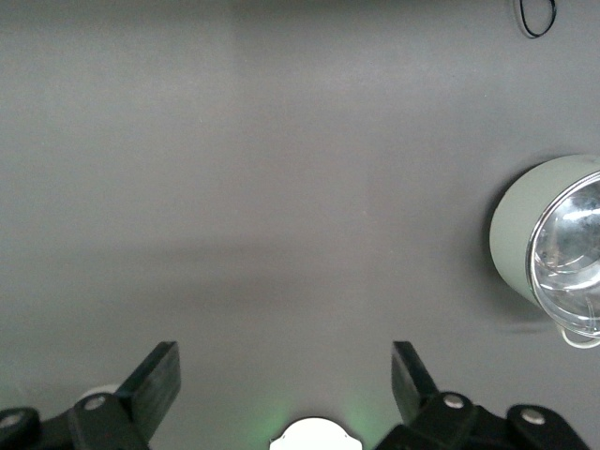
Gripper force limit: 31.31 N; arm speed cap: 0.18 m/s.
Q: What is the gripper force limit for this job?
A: The gripper force limit is 31.31 N.
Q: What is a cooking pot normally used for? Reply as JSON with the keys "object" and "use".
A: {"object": "cooking pot", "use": "cooking food"}
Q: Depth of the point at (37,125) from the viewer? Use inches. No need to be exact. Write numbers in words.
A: Twenty-three inches
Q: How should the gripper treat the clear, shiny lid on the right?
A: Gently, without squeezing hard
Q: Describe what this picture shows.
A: A black two-fingered gripper is over a mostly empty grey surface, with a pale pot-like container with a clear top at the right edge and a bright white shape at the bottom.
